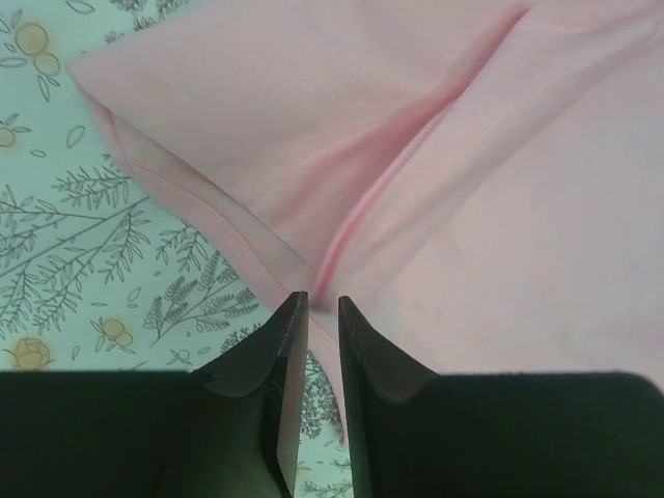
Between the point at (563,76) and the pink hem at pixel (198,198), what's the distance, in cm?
about 17.1 centimeters
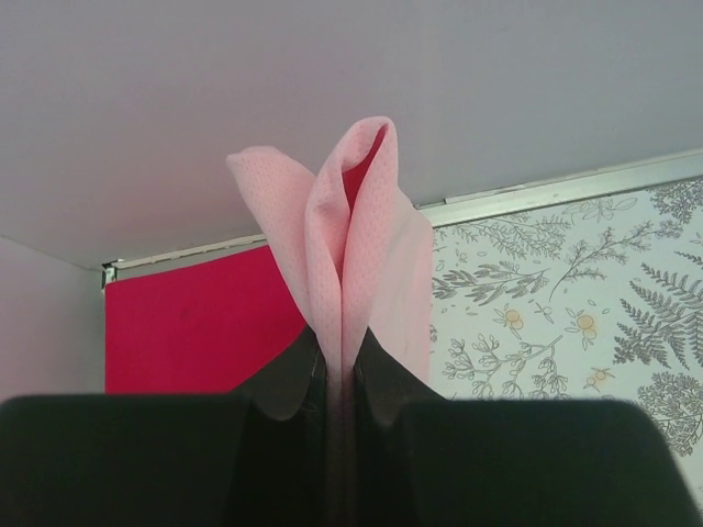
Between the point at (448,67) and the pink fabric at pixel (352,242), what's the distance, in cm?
about 19.6 centimeters
